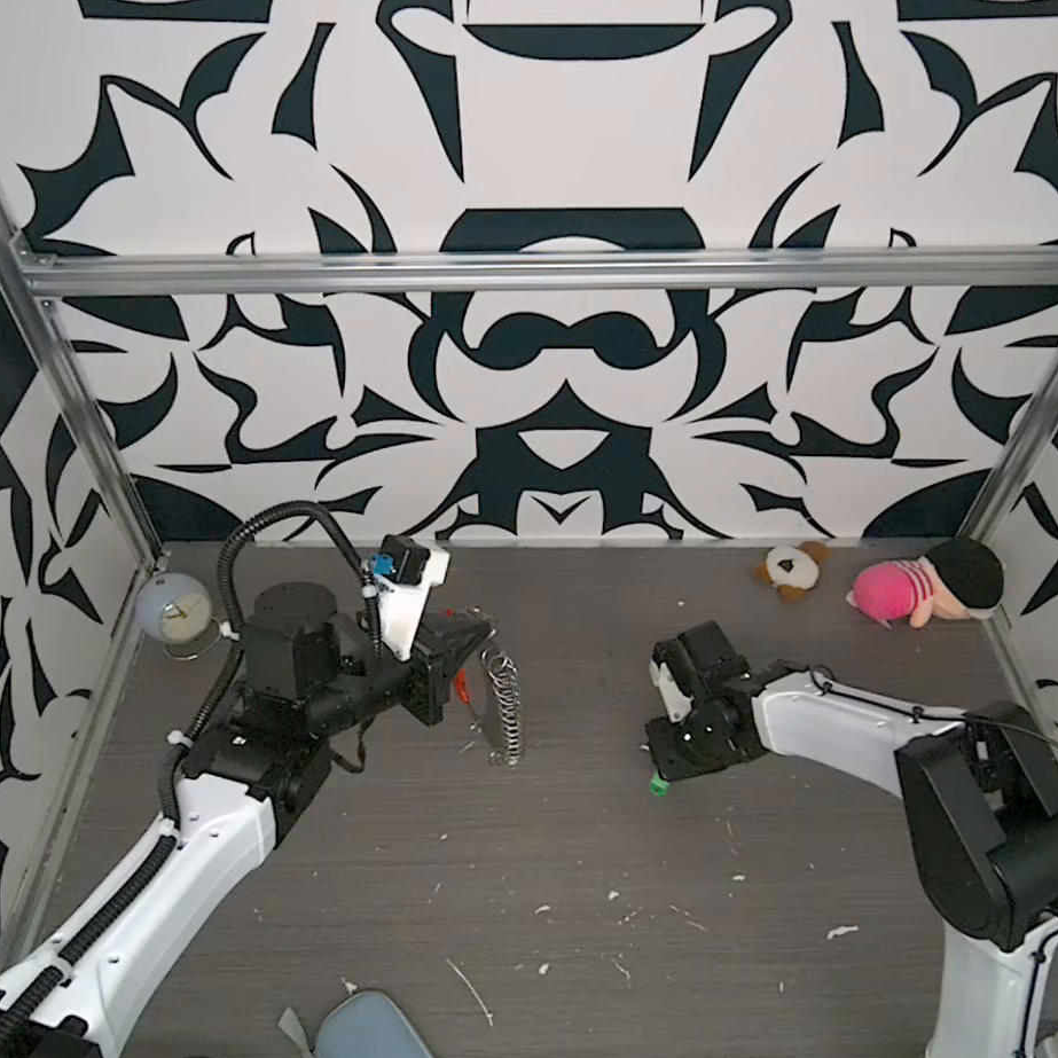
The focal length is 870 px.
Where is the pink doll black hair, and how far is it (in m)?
(958, 578), 1.120 m
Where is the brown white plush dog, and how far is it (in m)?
(791, 572), 1.183 m
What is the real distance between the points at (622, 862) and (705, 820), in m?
0.11
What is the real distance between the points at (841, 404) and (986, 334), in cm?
17.8
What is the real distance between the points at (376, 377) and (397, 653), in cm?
53.1
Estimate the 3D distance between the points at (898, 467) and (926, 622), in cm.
22.9
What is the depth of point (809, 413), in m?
1.14
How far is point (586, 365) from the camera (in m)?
1.07
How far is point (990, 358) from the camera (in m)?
1.07
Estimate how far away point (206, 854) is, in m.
0.52
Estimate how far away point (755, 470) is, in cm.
120.2
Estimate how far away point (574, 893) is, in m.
0.92
